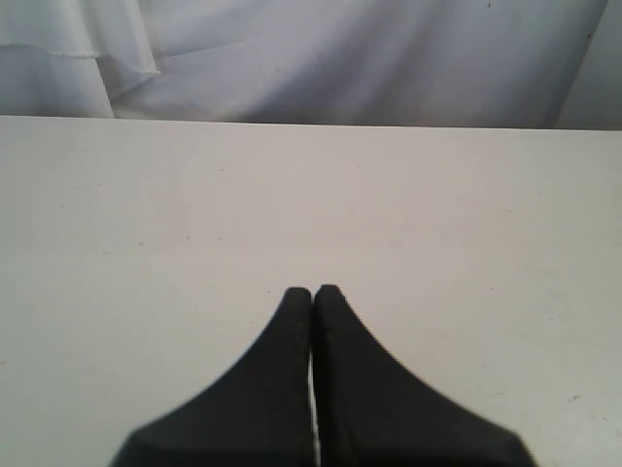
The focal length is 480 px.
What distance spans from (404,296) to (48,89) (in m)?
0.73

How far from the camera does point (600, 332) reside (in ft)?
1.19

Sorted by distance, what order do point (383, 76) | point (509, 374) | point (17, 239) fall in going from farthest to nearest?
point (383, 76) → point (17, 239) → point (509, 374)

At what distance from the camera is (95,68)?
0.81 metres

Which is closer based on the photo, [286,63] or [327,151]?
[327,151]

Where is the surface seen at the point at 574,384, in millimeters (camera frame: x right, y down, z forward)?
(177, 115, 322)

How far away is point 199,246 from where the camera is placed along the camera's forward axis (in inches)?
17.53

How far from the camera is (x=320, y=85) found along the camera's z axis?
863 millimetres

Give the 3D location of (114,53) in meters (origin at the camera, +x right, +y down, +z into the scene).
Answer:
(-0.330, -0.269, 0.818)

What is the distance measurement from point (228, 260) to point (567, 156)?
0.46 metres

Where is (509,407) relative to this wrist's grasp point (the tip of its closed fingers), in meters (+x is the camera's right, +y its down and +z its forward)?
(0.126, 0.092, 0.188)

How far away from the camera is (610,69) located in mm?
817

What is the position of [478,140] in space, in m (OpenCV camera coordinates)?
(0.232, -0.098, 0.659)

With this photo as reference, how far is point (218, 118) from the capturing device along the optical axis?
0.89 meters

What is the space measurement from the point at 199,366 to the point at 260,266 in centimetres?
11.3

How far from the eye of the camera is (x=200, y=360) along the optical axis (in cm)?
33.5

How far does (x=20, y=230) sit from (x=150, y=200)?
0.12 metres

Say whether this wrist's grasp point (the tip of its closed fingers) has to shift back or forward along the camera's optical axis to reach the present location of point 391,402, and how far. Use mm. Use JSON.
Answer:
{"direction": "back", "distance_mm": 53}

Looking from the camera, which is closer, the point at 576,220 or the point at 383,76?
the point at 576,220

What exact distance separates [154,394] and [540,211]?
0.41 meters

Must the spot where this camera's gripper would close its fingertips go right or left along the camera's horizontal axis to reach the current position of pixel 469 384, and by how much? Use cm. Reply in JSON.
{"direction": "right", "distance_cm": 10.5}

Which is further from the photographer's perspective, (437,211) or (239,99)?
(239,99)

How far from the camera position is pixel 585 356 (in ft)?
1.12

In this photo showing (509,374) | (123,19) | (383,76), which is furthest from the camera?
(383,76)

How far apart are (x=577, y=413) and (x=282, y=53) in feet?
2.30

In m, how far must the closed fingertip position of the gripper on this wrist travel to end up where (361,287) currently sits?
0.28

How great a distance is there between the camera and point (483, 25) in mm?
830
